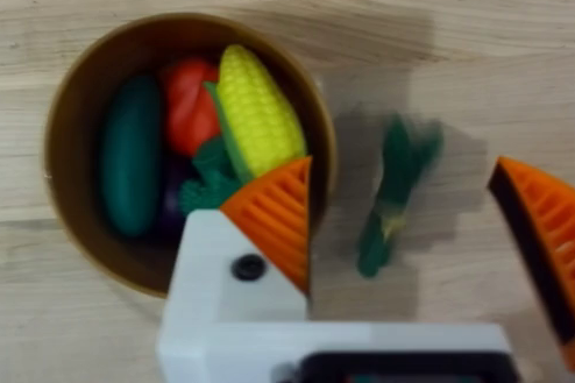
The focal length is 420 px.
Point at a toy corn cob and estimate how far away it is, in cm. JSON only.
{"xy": [257, 110], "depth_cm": 19.2}
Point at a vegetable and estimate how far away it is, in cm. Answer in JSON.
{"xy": [394, 197], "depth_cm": 27.4}
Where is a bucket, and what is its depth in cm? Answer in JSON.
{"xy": [68, 150], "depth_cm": 20.4}
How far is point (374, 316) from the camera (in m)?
0.300
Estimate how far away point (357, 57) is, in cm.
28.2
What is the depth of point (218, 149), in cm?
20.9
